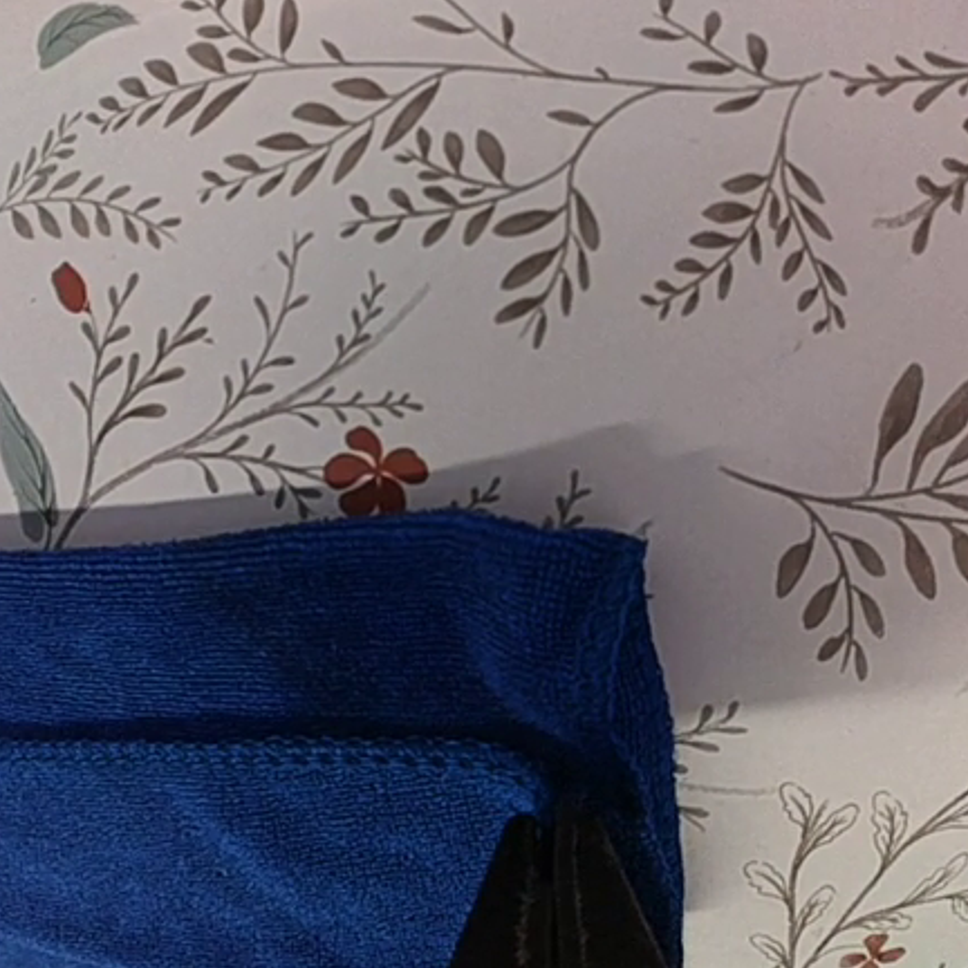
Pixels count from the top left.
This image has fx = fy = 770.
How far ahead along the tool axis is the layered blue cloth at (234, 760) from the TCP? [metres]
0.017 m
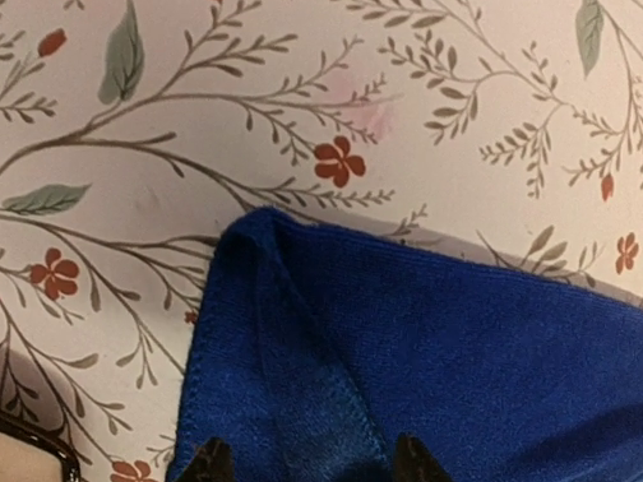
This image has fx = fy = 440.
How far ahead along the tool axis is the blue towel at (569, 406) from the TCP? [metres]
0.042 m
